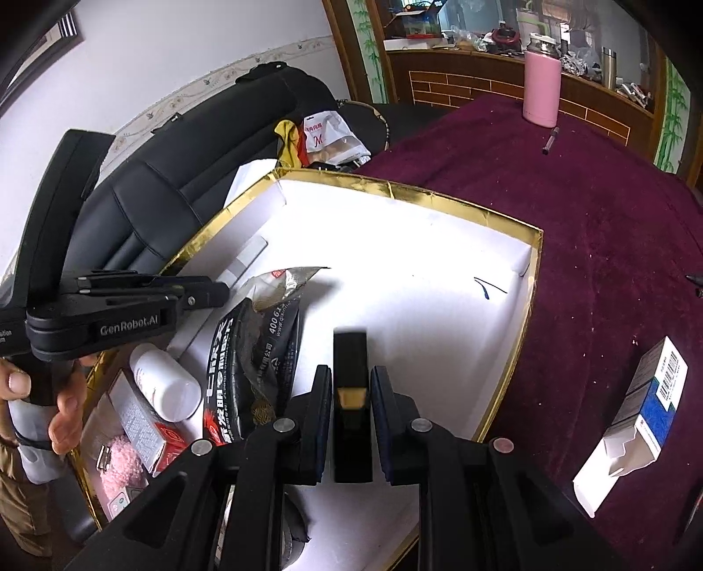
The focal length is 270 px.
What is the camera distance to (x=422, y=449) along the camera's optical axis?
0.224 feet

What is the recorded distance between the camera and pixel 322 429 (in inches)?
3.11

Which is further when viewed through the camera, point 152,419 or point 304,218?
point 304,218

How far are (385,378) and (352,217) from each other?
14.2 centimetres

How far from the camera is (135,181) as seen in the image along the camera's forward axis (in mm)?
621

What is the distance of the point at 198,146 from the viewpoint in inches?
29.29

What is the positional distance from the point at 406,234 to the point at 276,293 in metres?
0.104

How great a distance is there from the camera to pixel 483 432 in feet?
0.270

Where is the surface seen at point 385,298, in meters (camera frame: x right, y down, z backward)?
(0.023, -0.003, -0.168)

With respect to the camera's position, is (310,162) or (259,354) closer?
(259,354)

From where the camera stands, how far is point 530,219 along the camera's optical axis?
19.0 centimetres

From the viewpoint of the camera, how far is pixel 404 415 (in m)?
0.084

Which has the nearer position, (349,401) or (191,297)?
(349,401)

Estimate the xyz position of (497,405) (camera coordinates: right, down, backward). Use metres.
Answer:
(0.057, 0.039, -0.086)

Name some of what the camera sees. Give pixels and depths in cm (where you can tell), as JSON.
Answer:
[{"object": "black case", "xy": [350, 377], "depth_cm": 11.5}, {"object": "white bottle", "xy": [164, 382], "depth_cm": 12.8}, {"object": "dark maroon cloth", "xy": [592, 245]}, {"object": "pink flask", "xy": [541, 88]}, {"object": "white wall", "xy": [184, 57]}, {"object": "tabletop", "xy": [592, 219]}]

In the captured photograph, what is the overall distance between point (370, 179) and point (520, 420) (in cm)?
17.9

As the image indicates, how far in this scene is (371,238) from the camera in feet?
0.646

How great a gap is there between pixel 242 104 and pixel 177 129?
0.910ft
